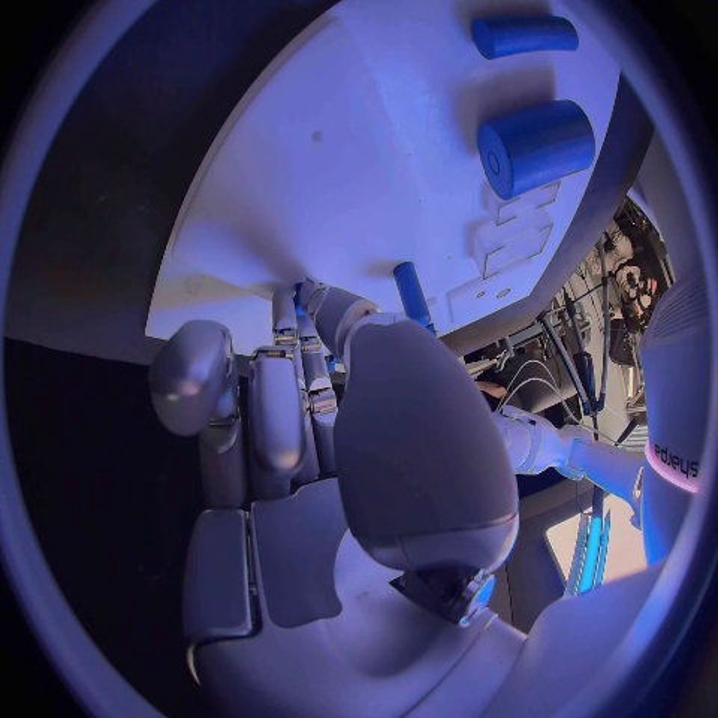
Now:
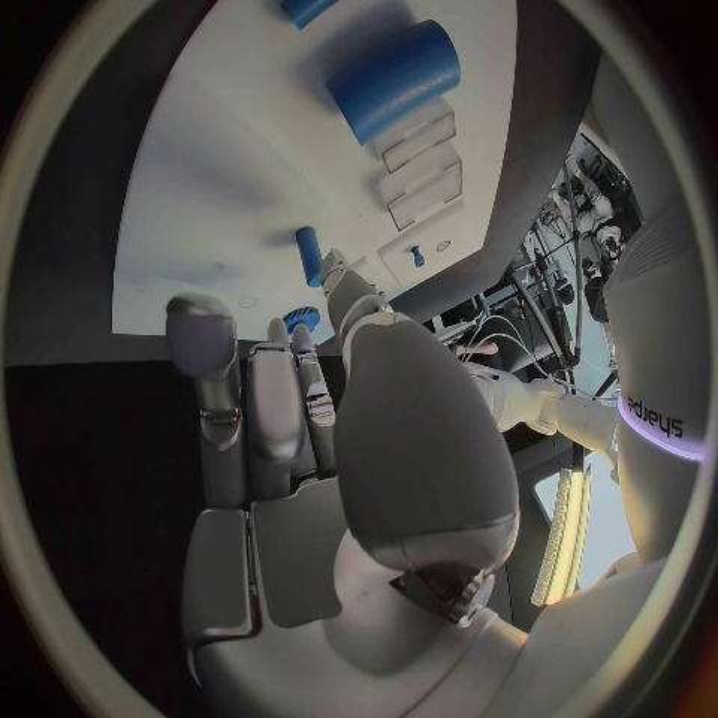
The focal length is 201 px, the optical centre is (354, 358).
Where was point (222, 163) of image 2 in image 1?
[350, 164]
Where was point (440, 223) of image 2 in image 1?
[509, 273]
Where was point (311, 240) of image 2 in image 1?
[413, 276]
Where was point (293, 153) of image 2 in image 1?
[422, 181]
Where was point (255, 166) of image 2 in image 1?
[381, 181]
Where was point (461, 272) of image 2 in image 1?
[504, 316]
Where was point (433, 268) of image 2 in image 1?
[485, 311]
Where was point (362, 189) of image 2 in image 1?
[462, 233]
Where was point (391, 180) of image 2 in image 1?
[493, 231]
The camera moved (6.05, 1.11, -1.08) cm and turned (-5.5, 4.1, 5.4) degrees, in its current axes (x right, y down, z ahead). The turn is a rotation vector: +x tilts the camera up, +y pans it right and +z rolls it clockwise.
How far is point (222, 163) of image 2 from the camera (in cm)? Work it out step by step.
In image 1: (350, 164)
Lens distortion: too large to triangulate
Depth by eye ≈ 7.8 cm
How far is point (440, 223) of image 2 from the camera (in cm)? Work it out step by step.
In image 1: (509, 273)
Lens distortion: too large to triangulate
Depth by eye ≈ 20.2 cm
